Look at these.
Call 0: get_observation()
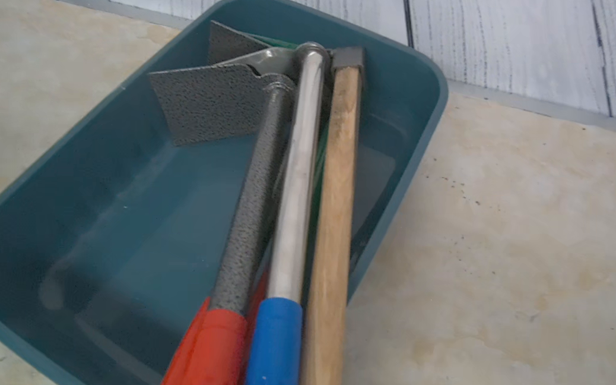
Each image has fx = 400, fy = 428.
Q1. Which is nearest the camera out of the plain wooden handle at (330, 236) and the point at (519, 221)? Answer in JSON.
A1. {"value": "plain wooden handle at (330, 236)"}

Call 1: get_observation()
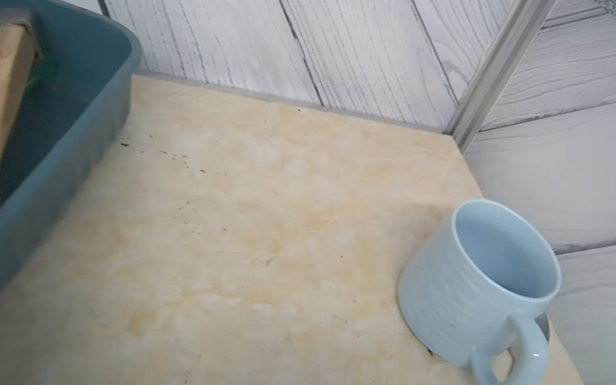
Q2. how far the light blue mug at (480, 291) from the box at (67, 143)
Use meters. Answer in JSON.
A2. {"value_m": 0.270}

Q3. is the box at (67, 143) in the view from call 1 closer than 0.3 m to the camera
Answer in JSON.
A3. {"value": true}

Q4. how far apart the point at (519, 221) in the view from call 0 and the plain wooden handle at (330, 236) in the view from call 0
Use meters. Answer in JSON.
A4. {"value_m": 0.202}

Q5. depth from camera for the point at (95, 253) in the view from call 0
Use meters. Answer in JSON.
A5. {"value_m": 0.346}

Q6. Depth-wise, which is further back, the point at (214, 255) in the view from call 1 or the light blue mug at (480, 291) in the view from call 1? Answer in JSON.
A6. {"value": "point at (214, 255) in the view from call 1"}

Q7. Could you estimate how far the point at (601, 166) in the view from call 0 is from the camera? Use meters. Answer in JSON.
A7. {"value_m": 0.378}

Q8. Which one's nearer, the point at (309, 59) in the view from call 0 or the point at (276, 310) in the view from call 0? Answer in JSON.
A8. {"value": "point at (276, 310) in the view from call 0"}

